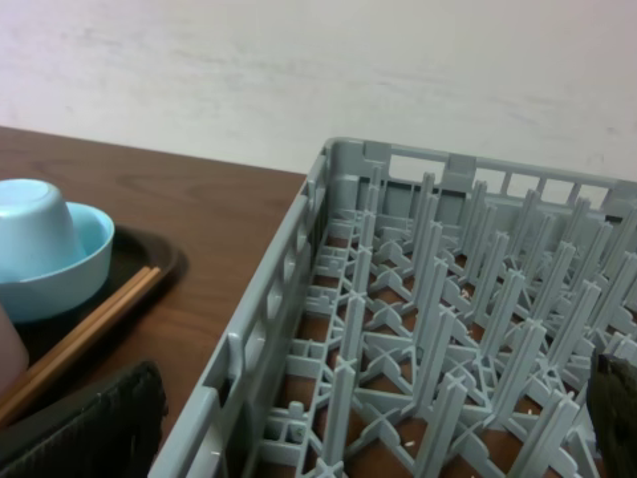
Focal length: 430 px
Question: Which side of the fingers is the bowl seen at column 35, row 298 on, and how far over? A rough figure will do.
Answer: left 9 inches

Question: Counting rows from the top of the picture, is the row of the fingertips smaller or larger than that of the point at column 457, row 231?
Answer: larger

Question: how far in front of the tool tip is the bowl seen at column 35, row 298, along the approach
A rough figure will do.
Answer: 7 inches

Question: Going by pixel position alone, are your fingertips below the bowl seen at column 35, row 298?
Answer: yes

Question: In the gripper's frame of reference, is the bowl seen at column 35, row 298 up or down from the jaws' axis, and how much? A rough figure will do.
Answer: down 4 inches

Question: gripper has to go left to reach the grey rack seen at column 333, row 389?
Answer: yes

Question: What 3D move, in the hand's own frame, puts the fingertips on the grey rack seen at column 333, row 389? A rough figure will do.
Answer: left 1 inch; down 4 inches; forward 4 inches

